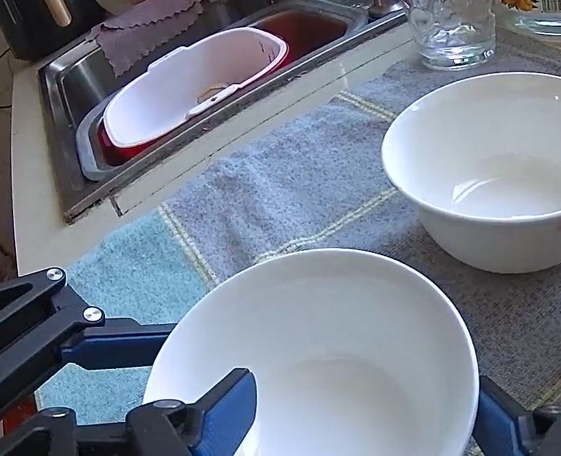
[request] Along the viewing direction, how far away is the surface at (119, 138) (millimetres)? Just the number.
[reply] 510
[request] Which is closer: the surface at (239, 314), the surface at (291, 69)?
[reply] surface at (239, 314)
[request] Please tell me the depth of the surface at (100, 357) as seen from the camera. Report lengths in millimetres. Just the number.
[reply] 179
